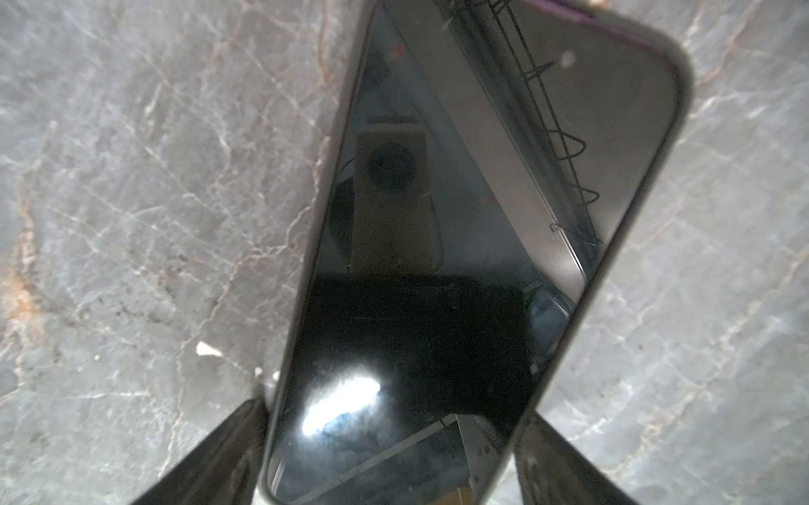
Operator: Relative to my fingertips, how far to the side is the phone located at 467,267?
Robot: right: 0.9 inches
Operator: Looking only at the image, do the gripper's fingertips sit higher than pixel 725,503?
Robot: yes
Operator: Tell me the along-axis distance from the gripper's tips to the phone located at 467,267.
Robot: 0.4 inches
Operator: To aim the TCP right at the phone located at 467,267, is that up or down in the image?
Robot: up
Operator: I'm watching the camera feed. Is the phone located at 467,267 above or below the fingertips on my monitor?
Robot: above
